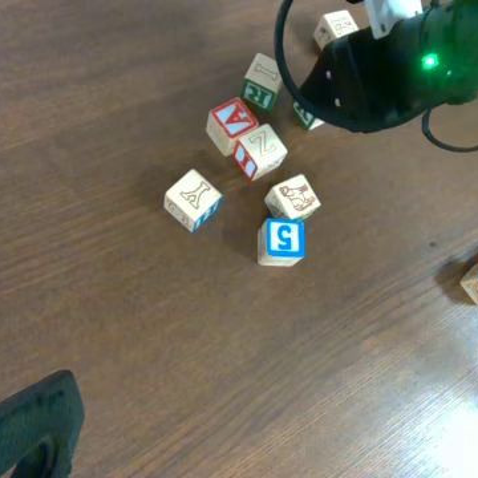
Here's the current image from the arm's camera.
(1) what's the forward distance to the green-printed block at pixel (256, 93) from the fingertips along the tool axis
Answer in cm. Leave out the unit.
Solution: 31.9
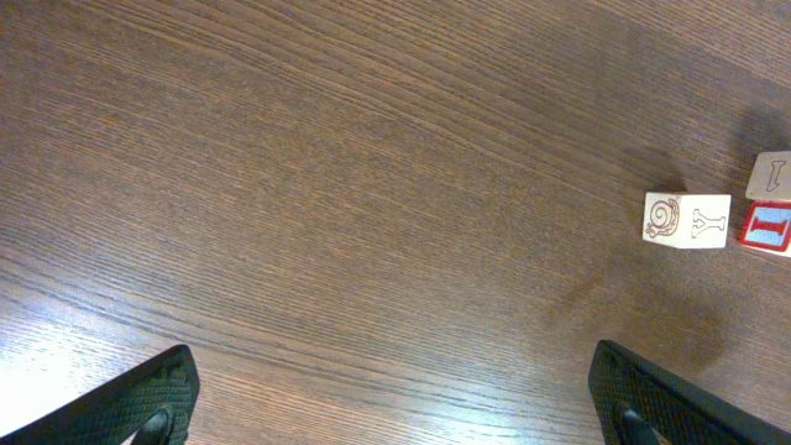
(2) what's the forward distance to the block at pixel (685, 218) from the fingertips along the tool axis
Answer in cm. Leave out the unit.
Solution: 13.1
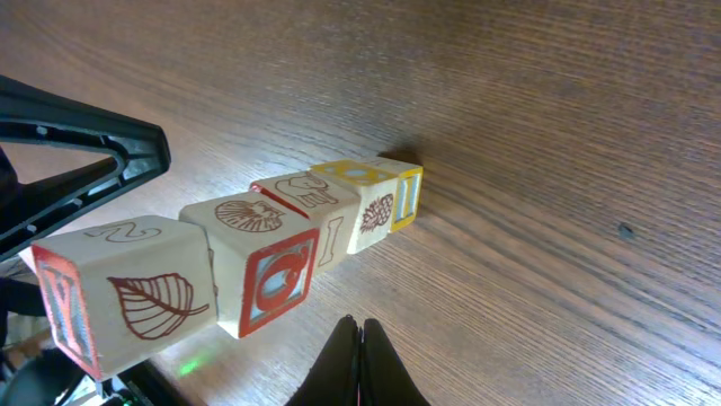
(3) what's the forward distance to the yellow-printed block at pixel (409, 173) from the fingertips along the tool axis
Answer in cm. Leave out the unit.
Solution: 9.4
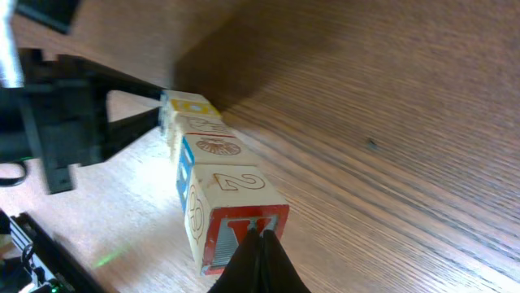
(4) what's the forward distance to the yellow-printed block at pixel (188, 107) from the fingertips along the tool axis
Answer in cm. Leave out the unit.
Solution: 9.6
